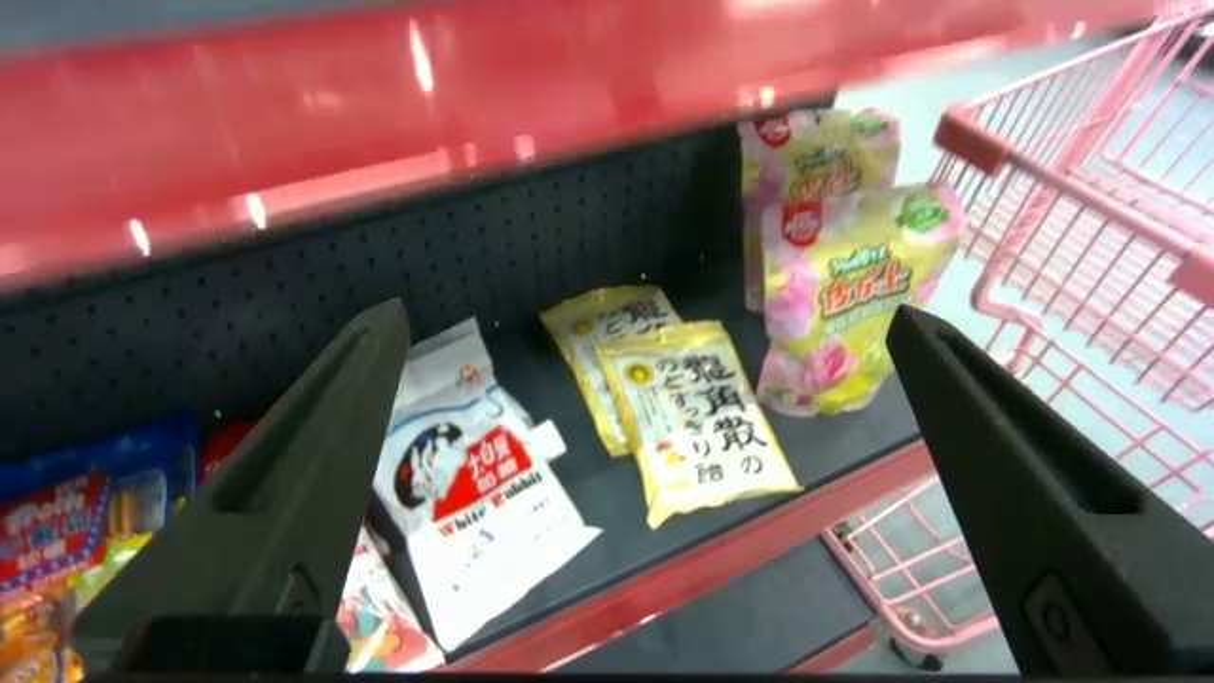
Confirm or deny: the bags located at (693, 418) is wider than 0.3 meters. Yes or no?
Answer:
No.
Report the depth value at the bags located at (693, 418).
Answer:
540 millimeters.
